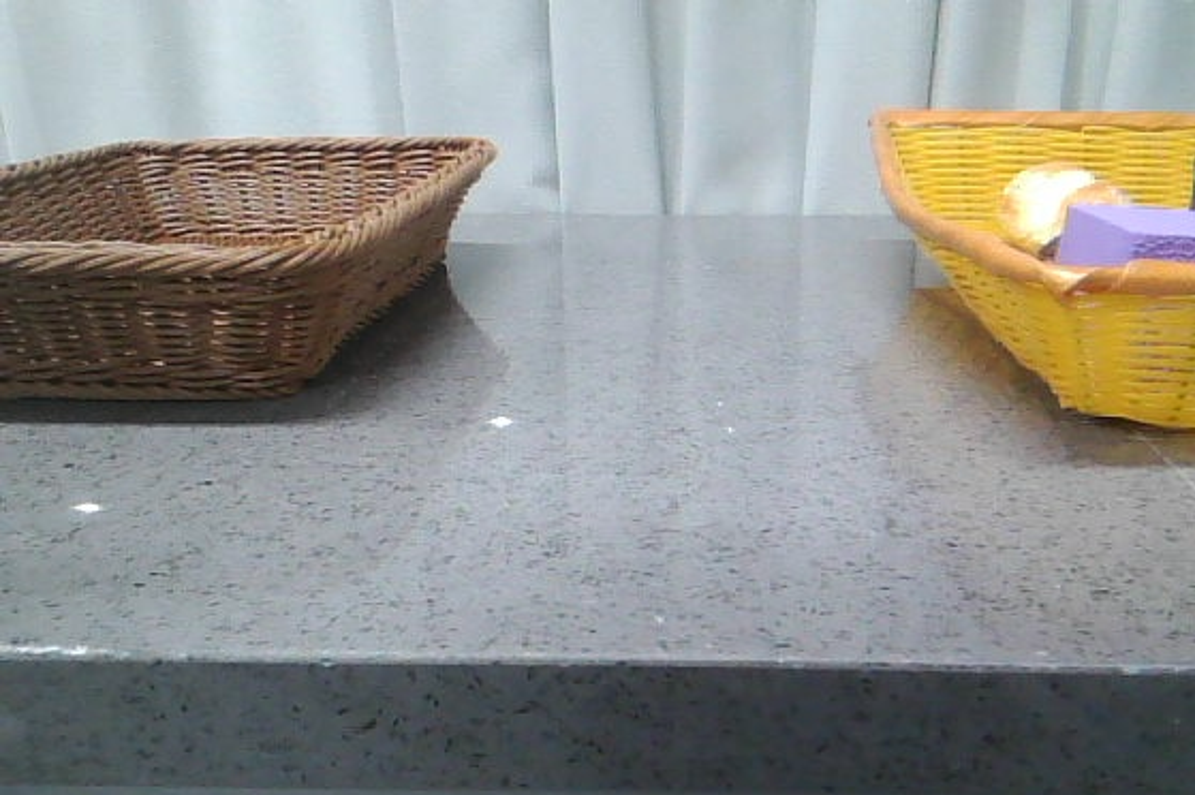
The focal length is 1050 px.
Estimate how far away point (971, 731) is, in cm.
25.6
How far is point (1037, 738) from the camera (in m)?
0.257
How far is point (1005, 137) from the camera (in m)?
0.664
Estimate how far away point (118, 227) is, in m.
0.624
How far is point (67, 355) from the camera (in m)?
0.395
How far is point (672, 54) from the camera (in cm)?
83.1
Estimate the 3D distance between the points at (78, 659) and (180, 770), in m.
0.037
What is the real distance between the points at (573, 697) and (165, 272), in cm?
22.1
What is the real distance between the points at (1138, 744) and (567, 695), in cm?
13.9
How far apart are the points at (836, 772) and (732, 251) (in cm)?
65.2
